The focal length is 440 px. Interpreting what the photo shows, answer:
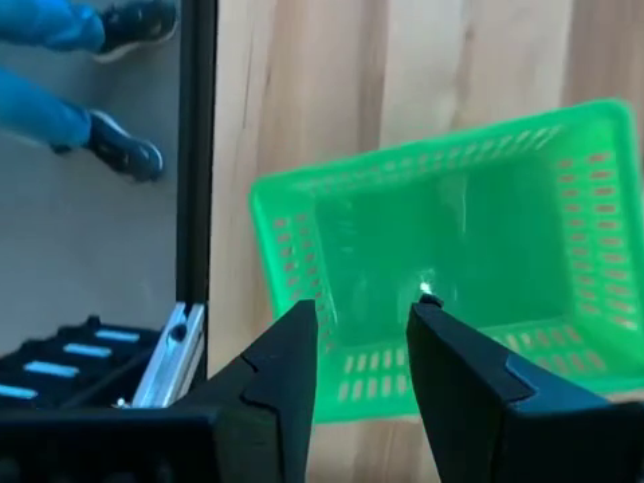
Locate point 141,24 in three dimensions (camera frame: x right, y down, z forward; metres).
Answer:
(-0.431, -0.517, 1.030)

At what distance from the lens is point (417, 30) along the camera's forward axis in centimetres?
22.6

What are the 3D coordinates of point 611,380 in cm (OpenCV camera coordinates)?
(11.9, 5.7, 17.7)

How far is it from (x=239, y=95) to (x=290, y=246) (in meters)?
0.097

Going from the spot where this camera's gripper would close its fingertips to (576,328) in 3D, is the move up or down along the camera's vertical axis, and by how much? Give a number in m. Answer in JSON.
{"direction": "down", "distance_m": 0.025}

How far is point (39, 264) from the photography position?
1.202m

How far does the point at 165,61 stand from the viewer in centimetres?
109.3

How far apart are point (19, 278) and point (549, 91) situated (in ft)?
4.614

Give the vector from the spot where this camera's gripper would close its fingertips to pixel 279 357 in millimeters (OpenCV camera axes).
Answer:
(-18, 0, -37)

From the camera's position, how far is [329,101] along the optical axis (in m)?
0.239

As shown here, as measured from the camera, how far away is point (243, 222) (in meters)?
0.256

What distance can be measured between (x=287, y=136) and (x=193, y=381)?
0.157 m

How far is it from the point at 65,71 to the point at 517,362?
54.32 inches

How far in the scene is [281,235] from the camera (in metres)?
0.208

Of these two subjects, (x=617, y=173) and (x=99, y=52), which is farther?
(x=99, y=52)

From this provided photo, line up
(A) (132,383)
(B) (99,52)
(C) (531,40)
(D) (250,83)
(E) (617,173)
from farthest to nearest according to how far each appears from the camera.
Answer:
(B) (99,52) > (A) (132,383) > (D) (250,83) > (C) (531,40) > (E) (617,173)

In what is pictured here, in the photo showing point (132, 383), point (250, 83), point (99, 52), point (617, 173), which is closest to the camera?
point (617, 173)

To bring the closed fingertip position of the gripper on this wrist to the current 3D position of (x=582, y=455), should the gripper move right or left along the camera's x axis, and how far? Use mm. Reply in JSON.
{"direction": "right", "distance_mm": 17}

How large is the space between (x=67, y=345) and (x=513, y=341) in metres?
0.376

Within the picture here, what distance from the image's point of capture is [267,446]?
51 mm

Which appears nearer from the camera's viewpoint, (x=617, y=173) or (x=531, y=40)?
(x=617, y=173)

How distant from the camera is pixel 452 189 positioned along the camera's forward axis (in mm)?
231

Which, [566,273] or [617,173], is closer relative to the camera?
[617,173]

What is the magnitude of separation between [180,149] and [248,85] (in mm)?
56

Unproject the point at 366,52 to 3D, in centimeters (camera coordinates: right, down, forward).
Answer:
(2.4, -10.1, 23.2)

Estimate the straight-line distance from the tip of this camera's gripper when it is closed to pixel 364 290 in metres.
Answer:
0.138

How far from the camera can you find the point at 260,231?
0.629ft
